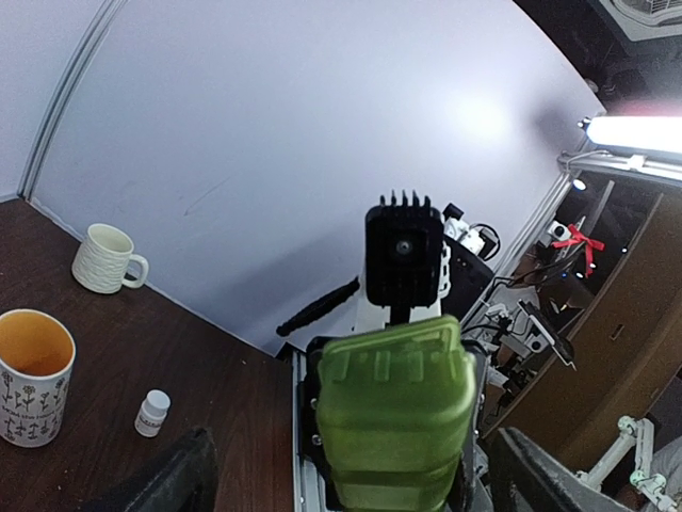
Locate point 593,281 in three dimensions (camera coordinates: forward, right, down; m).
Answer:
(3.413, 2.723, 0.161)

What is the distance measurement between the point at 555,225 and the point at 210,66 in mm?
814

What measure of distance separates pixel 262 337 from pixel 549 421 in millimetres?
2559

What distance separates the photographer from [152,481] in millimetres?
61

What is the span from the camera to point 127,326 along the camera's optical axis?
0.497 m

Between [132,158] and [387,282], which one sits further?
[132,158]

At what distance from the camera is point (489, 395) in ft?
2.953

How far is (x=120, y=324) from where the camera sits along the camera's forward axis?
1.609ft

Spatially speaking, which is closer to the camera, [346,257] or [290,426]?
[290,426]

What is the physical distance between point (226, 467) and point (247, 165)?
0.522 m

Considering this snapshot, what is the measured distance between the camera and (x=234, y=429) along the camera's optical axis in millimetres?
471

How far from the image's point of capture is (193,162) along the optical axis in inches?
24.99

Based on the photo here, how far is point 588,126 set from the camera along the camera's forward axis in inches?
22.61

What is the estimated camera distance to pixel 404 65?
0.628 m

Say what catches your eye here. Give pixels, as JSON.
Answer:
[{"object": "patterned mug", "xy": [32, 373]}]

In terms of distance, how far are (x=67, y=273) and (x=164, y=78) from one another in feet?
1.336

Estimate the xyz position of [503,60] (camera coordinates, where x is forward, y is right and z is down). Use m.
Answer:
(0.643, 0.331, -0.447)
